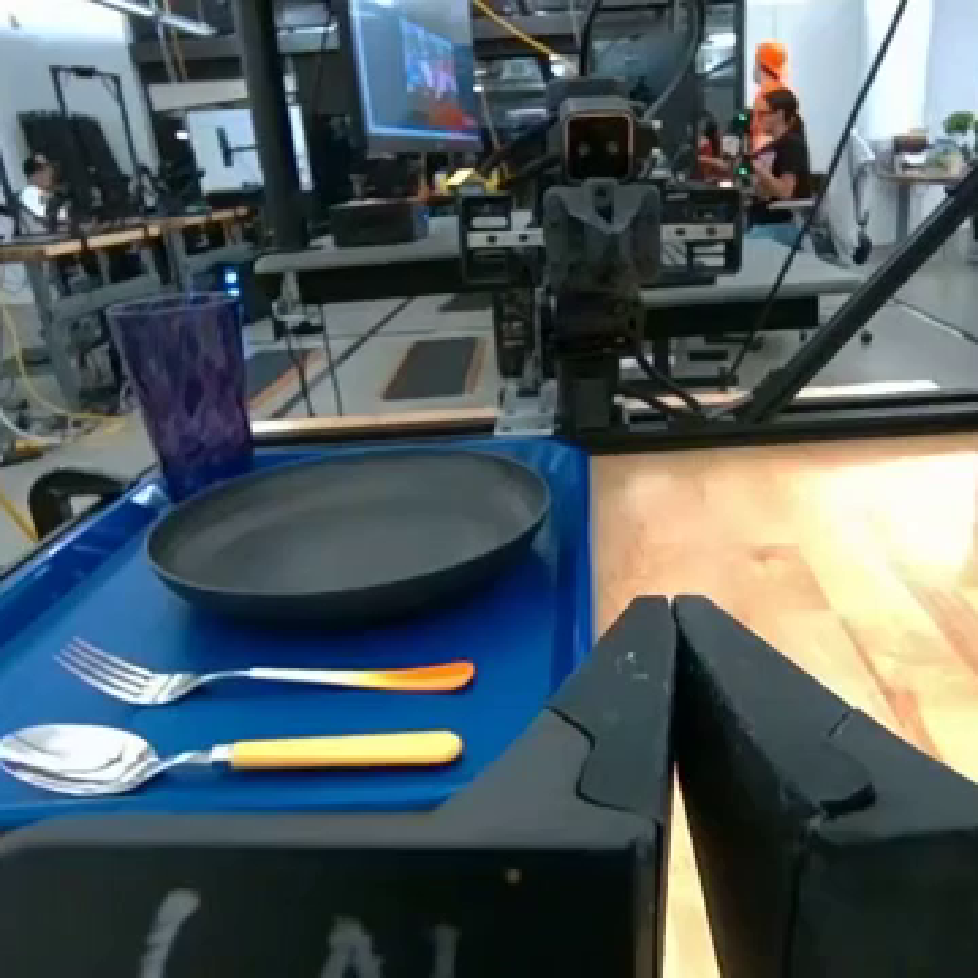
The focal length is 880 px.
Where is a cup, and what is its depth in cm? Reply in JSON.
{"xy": [175, 330], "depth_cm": 62.2}
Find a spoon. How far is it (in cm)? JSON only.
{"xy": [77, 759], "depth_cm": 37.4}
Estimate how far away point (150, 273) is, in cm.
545.3
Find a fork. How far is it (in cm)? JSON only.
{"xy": [142, 688], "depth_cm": 44.3}
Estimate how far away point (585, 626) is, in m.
0.44
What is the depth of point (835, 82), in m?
4.85
